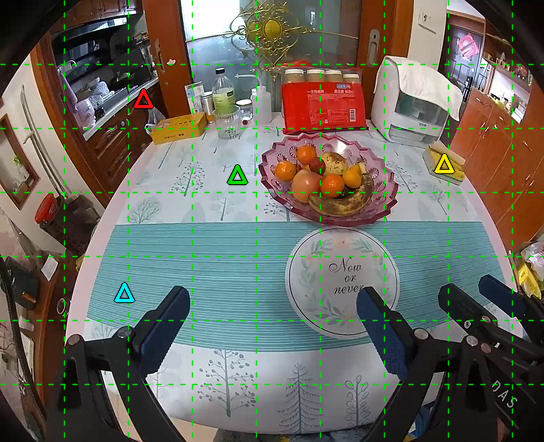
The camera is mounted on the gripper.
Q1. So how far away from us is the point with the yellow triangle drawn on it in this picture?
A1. 443 millimeters.

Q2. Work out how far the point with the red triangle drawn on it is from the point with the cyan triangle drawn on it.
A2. 1867 millimeters.

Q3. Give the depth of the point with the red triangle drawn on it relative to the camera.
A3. 1337 millimeters.

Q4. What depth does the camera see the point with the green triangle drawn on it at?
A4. 477 millimeters.

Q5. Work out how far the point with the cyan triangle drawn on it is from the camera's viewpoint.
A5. 310 millimeters.

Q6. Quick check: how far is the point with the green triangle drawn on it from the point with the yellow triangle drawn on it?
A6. 605 millimeters.

